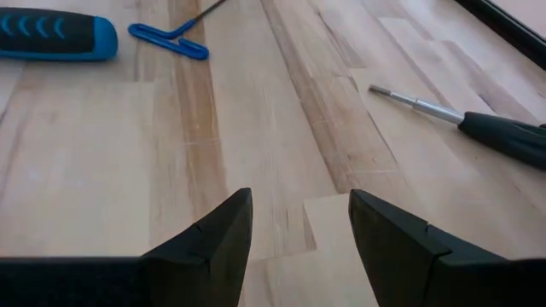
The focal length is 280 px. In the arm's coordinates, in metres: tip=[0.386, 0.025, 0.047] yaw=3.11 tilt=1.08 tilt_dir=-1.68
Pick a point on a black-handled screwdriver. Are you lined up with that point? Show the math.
Black-handled screwdriver: pixel (513, 136)
Where the gripper would land if it went straight down: (283, 253)
Offset right in the image ~ 0.181 m
Offset up in the image ~ 0.095 m
Image right, in the arm's axes = (cos(yaw), sin(yaw)) = (cos(3.11), sin(3.11)) = (-1.000, 0.032)
Image up, in the arm's axes = (-sin(yaw), cos(yaw)) = (-0.032, -1.000)
Move = offset right * image right + offset up * image up = 0.181 * (-1.000, 0.032) + 0.095 * (-0.032, -1.000) = (-0.184, -0.089) m
Target = tip + move = (0.386, 0.025) + (-0.184, -0.089) = (0.202, -0.064) m
Distance to move = sqrt((-0.184)**2 + (-0.089)**2) = 0.204 m
Lined up (within 0.02 m)? 0.204 >= 0.02, so no
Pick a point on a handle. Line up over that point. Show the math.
Handle: pixel (44, 34)
Where the gripper would land if it went straight down: (283, 253)
Offset right in the image ~ -0.171 m
Offset up in the image ~ 0.130 m
Image right, in the arm's axes = (cos(yaw), sin(yaw)) = (cos(3.11), sin(3.11)) = (-1.000, 0.032)
Image up, in the arm's axes = (-sin(yaw), cos(yaw)) = (-0.032, -1.000)
Move = offset right * image right + offset up * image up = -0.171 * (-1.000, 0.032) + 0.130 * (-0.032, -1.000) = (0.167, -0.135) m
Target = tip + move = (0.386, 0.025) + (0.167, -0.135) = (0.553, -0.110) m
Distance to move = sqrt(0.167**2 + (-0.135)**2) = 0.215 m
Lined up already (within 0.02 m)? 0.215 >= 0.02, so no
